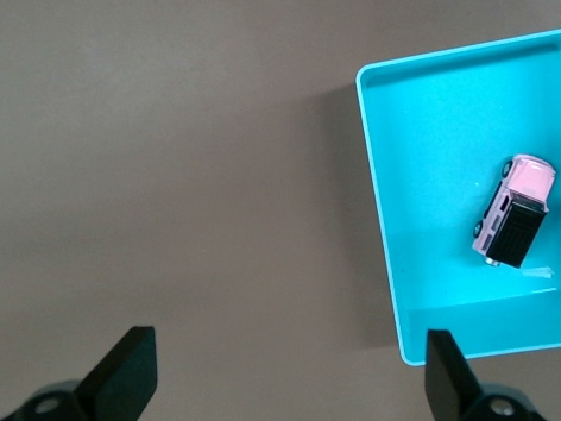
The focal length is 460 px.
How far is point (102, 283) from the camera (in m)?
0.611
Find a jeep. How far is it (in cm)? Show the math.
Position in the image: (515, 225)
Opposite edges: (492, 264), (540, 158)
Span in pixels = √((540 - 492)² + (264 - 158)²) = 116 px
Actual span ≈ 13.1 cm
Distance from the camera = focal length · actual span / span in pixels = 460 · 13.1 / 116 = 51.9 cm
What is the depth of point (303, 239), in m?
0.581
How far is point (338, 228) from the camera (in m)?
0.575
